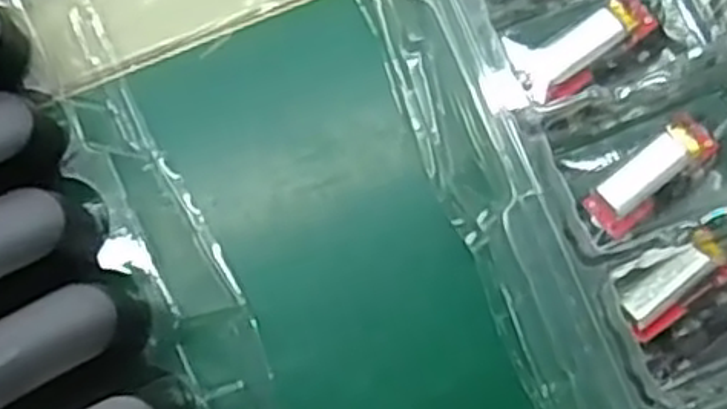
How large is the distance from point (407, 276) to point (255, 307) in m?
0.049

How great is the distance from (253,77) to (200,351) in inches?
3.66

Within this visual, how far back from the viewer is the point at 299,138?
315mm

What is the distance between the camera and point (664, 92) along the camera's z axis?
0.912 feet

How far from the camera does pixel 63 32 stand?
0.319 metres

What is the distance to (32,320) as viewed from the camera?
267mm

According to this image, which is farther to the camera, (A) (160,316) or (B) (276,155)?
(B) (276,155)

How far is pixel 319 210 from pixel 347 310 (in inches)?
1.32

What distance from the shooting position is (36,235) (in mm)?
271

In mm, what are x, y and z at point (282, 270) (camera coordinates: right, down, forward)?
(-25, 21, 302)

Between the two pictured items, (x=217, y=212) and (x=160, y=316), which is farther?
(x=217, y=212)

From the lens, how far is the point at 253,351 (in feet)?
0.977

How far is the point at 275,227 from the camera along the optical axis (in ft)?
1.005

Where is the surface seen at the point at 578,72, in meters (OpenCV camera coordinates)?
(0.067, -0.041, 0.284)

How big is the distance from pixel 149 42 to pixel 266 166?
59 millimetres

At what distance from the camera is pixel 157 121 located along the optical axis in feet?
1.036

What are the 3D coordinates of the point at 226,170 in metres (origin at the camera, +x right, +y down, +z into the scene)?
(-0.045, -0.011, 0.314)

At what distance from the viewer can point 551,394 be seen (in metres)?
0.261

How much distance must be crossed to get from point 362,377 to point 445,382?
2.6 cm

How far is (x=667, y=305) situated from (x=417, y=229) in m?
0.080

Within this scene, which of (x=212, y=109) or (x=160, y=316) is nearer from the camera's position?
(x=160, y=316)
